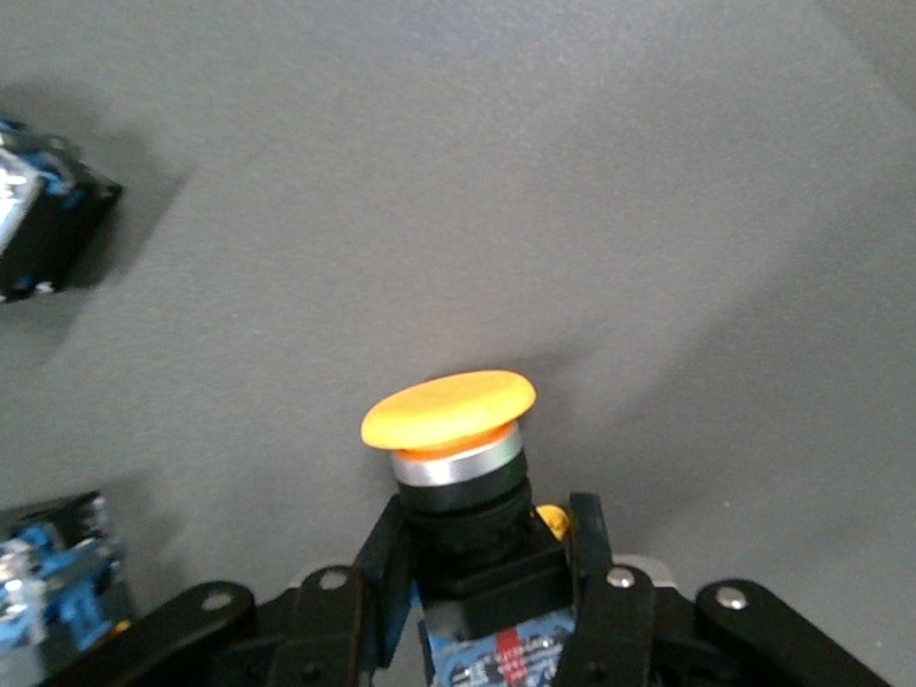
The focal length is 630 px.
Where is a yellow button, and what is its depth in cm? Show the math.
Location: (458, 408)
Edge pixels: (362, 427), (534, 398)
Span in pixels = sqrt((534 - 362)^2 + (427 - 398)^2) = 174 px
True span ≈ 3.9 cm
Depth = focal length * true span / span in pixels = 630 * 3.9 / 174 = 14.1 cm
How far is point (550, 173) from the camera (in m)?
0.156
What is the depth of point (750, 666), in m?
0.095
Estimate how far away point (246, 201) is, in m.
0.153
